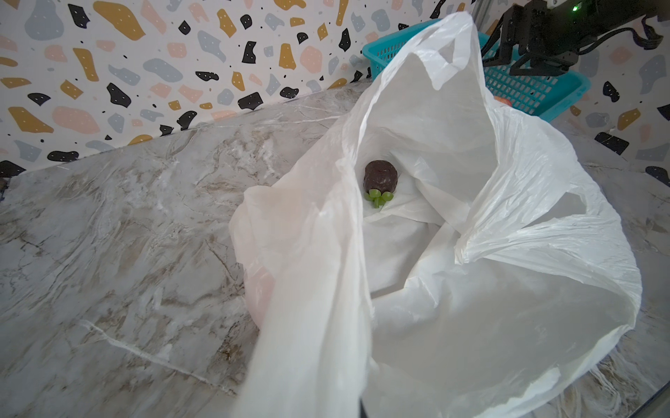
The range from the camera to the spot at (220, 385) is 278 mm.
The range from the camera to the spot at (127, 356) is 295 mm.
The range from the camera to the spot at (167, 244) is 376 mm.
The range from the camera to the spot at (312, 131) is 517 mm.
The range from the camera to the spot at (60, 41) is 378 mm.
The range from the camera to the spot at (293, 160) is 471 mm.
